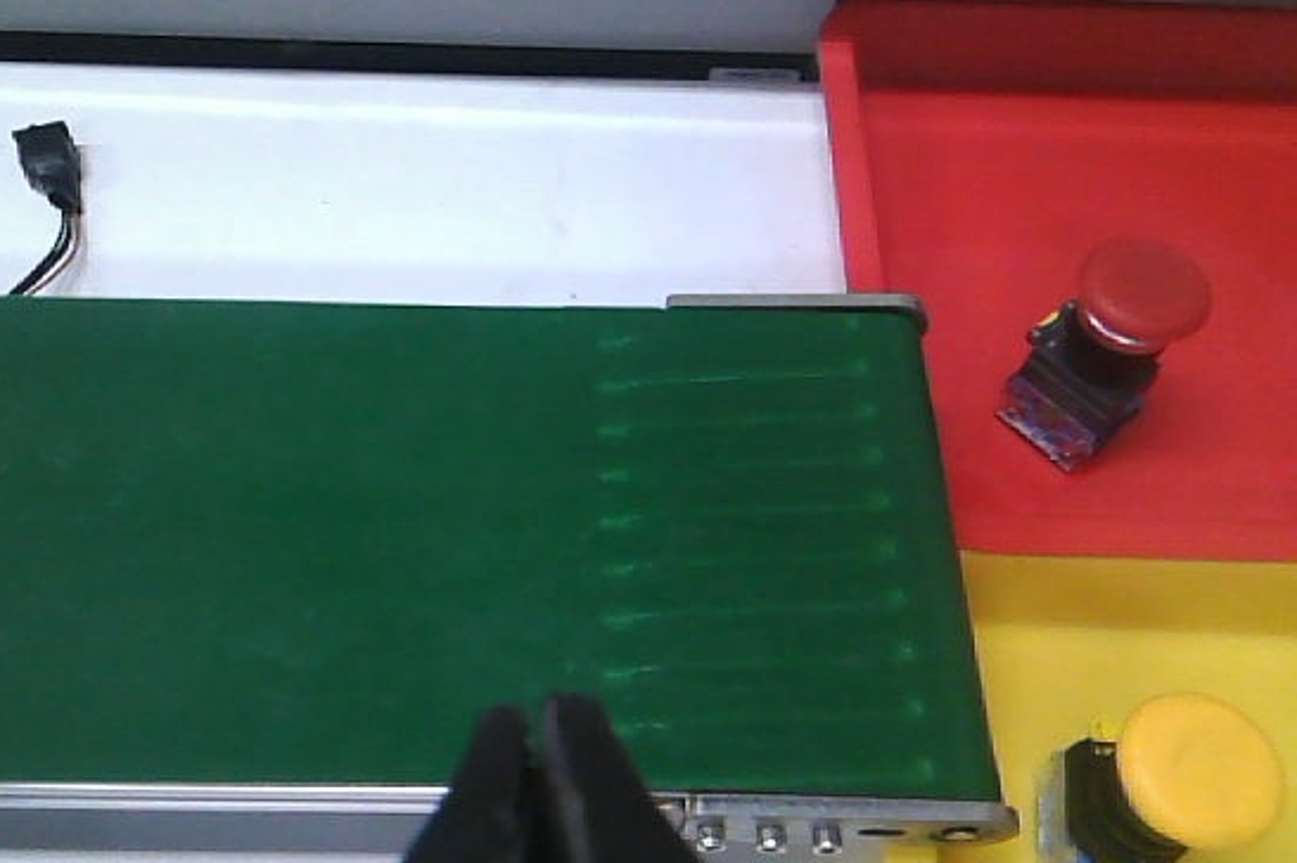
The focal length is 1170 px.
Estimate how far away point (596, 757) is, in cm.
9.9
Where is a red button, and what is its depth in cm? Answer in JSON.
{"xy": [1146, 295], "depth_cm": 34.7}
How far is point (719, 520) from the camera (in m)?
0.322
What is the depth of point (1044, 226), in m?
0.462
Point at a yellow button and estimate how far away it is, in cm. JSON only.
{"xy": [1198, 769], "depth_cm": 27.7}
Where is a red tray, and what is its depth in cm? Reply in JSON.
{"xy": [1008, 133], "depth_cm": 48.5}
